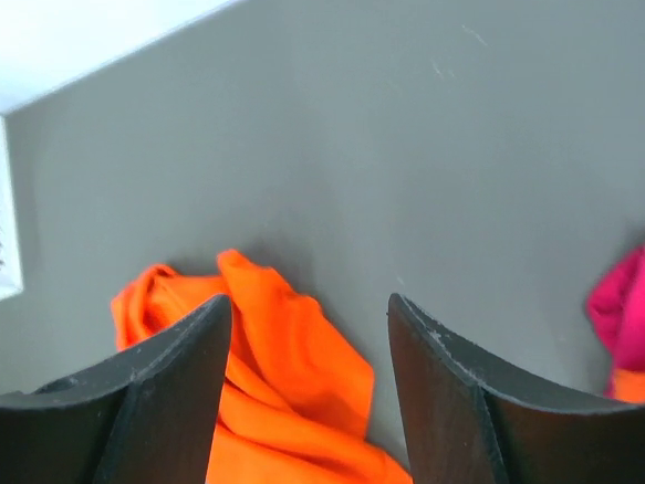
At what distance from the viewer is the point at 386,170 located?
1.435 feet

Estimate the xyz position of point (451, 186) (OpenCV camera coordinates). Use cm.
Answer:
(12.5, -5.4, 41.8)

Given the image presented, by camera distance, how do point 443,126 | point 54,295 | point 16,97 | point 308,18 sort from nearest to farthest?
point 443,126 → point 308,18 → point 54,295 → point 16,97

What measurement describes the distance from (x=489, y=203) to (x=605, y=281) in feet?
0.381

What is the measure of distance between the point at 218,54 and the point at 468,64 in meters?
0.285

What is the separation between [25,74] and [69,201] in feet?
0.563

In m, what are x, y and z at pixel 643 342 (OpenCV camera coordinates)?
(0.249, 0.078, 0.333)

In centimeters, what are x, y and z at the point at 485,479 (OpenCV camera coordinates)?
(2.6, 3.7, 6.7)

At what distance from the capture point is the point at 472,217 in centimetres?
40.9

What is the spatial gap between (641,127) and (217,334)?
1.385ft

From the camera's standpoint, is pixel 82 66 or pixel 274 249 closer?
pixel 274 249

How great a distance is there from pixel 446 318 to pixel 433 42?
0.913 feet

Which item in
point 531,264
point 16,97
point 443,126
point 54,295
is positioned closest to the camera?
point 531,264

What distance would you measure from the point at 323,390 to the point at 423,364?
1.050 feet

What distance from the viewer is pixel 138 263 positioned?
505 millimetres

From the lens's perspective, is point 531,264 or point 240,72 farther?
point 240,72

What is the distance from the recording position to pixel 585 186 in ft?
1.266

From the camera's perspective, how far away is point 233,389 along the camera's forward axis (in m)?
0.393

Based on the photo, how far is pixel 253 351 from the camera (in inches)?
15.73

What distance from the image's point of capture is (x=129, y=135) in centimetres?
53.3

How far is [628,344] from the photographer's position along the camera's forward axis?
34.0cm

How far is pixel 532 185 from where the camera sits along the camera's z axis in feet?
1.306

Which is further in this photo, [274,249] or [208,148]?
[208,148]
